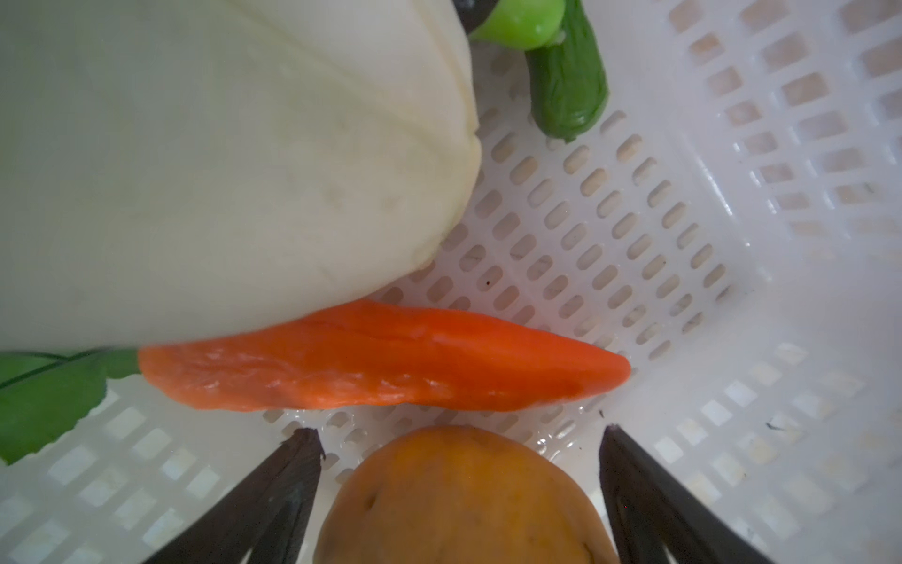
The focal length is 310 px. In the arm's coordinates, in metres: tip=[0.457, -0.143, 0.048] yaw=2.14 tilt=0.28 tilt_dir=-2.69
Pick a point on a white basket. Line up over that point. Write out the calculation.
White basket: at (693, 239)
Spot straight below the gripper: (450, 383)
Error right in the picture ~ 0.094 m
Error up in the picture ~ 0.055 m
Picture right, in the arm's axes = (cos(yaw), sin(yaw)) = (cos(2.14), sin(2.14)) = (-0.539, 0.842)
Picture up, in the arm's axes = (-sin(yaw), cos(yaw)) = (-0.842, -0.539)
Move = error right * picture right + error up * picture up = 0.094 * (-0.539, 0.842) + 0.055 * (-0.842, -0.539) = (-0.097, 0.050) m
Goal = tip + move = (0.457, -0.143) + (-0.097, 0.050) = (0.360, -0.093) m
Distance to move = sqrt((-0.097)**2 + 0.050**2) = 0.109 m
Lined up already (within 0.02 m)? 0.109 >= 0.02, so no
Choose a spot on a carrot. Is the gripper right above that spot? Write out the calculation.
Carrot: at (371, 353)
Spot straight below the gripper: (450, 383)
Error right in the picture ~ -0.025 m
Error up in the picture ~ 0.026 m
Picture right, in the arm's axes = (cos(yaw), sin(yaw)) = (cos(2.14), sin(2.14)) = (-0.539, 0.842)
Picture up, in the arm's axes = (-sin(yaw), cos(yaw)) = (-0.842, -0.539)
Move = error right * picture right + error up * picture up = -0.025 * (-0.539, 0.842) + 0.026 * (-0.842, -0.539) = (-0.008, -0.035) m
Goal = tip + move = (0.457, -0.143) + (-0.008, -0.035) = (0.449, -0.178) m
Distance to move = sqrt((-0.008)**2 + (-0.035)**2) = 0.036 m
Lined up (within 0.02 m)? 0.036 >= 0.02, so no
